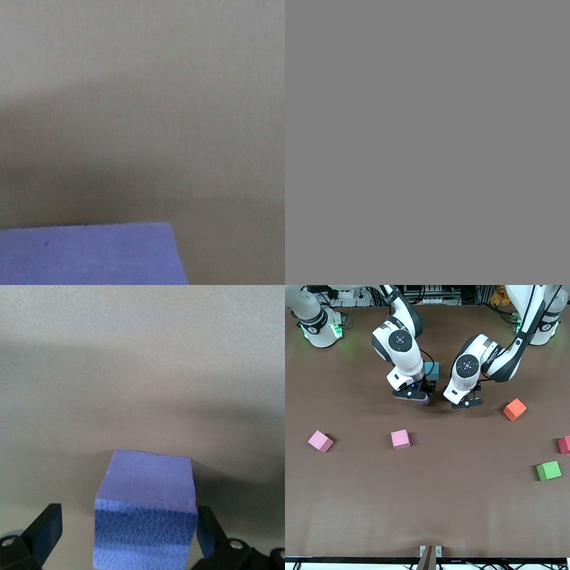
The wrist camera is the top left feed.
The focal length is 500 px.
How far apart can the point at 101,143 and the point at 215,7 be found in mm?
82

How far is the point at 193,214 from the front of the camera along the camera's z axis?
24.1cm

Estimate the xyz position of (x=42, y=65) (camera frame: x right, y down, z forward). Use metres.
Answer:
(-0.048, -0.036, 0.234)

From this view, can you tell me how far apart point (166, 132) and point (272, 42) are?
0.205 feet

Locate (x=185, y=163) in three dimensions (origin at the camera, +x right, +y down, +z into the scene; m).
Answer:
(0.020, 0.010, 0.237)

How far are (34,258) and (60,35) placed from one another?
12.5cm

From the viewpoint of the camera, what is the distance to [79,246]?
0.490ft

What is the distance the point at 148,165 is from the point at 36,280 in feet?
0.392

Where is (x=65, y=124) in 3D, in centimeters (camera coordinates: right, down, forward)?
(-3.7, -0.9, 23.8)

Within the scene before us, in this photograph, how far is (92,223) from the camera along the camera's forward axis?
0.243m

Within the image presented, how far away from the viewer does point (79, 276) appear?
12.7cm

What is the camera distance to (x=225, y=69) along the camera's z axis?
22.9 cm

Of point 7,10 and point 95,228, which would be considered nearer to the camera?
point 95,228

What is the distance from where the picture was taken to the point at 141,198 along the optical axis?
0.789ft

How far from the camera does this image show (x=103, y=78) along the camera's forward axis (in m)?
0.234

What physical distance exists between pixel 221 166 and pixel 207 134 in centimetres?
1.7

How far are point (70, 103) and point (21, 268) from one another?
0.117 m

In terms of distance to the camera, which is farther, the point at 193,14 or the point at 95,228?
the point at 193,14

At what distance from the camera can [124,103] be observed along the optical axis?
0.770ft

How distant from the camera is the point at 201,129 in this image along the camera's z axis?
0.769 feet

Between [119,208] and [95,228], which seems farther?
[119,208]
